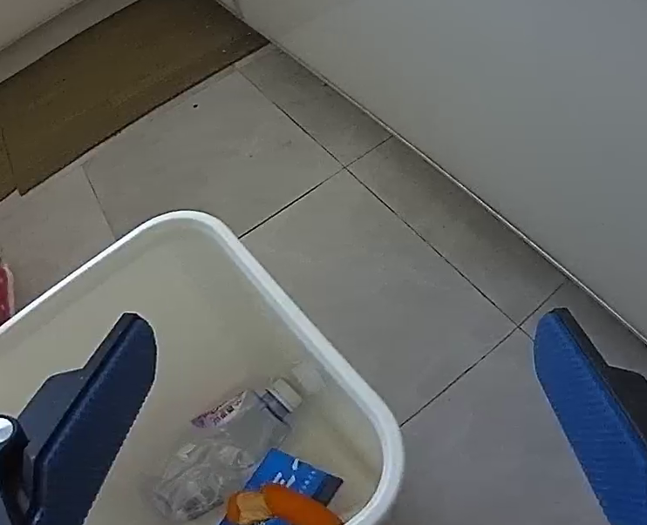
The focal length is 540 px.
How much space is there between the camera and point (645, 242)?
332 mm

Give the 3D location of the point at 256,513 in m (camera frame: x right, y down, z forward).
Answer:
(-0.057, 0.214, 0.418)

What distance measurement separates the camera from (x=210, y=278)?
355 millimetres

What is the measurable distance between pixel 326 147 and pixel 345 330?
0.866 feet

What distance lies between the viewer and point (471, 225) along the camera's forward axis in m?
0.598

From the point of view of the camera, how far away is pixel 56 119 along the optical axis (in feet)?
2.773

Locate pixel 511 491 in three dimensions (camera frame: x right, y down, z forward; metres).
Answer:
(0.168, 0.218, 0.445)

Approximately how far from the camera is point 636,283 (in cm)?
36.8

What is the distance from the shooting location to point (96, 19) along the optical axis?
38.78 inches

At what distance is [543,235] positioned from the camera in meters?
0.445

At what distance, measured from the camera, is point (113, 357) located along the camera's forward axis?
94 millimetres

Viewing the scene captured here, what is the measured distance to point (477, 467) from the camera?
18.26 inches

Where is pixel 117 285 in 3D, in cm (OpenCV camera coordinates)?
(-13.3, 1.8, 33.1)

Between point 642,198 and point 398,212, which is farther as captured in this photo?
point 398,212

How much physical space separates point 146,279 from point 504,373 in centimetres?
35.0

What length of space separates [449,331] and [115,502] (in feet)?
1.184

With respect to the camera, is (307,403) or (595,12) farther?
(307,403)

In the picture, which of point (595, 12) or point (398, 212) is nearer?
point (595, 12)

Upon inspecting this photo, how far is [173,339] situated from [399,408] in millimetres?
236

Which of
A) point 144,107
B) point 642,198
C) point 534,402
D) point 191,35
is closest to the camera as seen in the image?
point 642,198

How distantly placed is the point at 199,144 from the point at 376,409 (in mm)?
594

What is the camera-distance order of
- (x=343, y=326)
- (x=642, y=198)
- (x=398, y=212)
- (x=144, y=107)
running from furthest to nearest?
(x=144, y=107), (x=398, y=212), (x=343, y=326), (x=642, y=198)

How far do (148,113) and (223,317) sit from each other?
535mm
